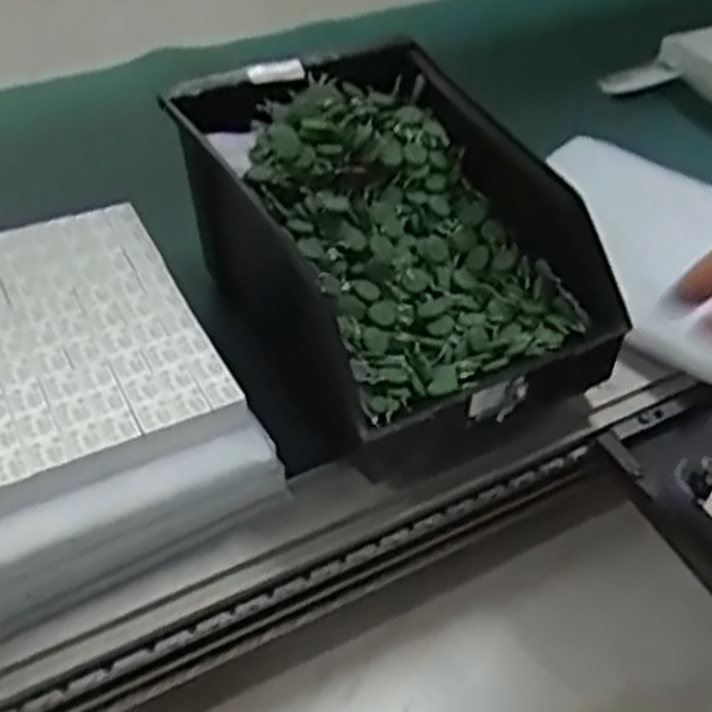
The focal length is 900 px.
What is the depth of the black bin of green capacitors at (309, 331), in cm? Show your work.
Edge pixels: (341, 53), (470, 454)
Physical size ≈ 22.7 cm
Size in the image = √((470 − 341)² + (454 − 53)²) = 421 px
Depth = focal length × physical size ÷ size in the image = 900 × 22.7 ÷ 421 = 48.5 cm
